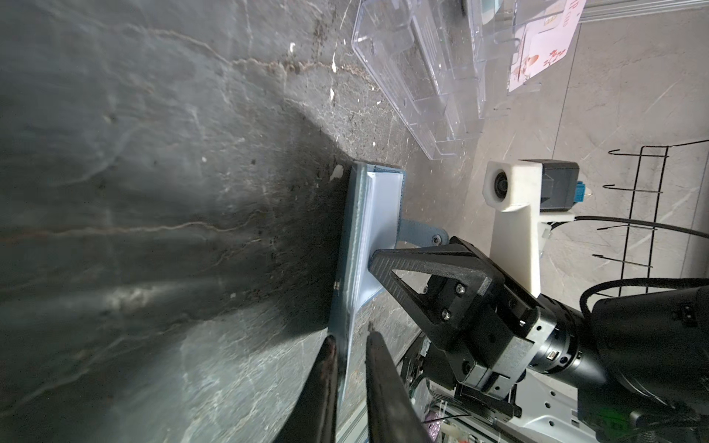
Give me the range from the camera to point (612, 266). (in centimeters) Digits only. 55.9
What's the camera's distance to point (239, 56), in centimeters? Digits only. 8.4
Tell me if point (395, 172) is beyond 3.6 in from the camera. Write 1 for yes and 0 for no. 1
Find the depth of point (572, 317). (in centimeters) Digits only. 19.0
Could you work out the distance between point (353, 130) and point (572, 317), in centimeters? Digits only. 21.1
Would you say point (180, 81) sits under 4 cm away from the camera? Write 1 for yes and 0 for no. 0
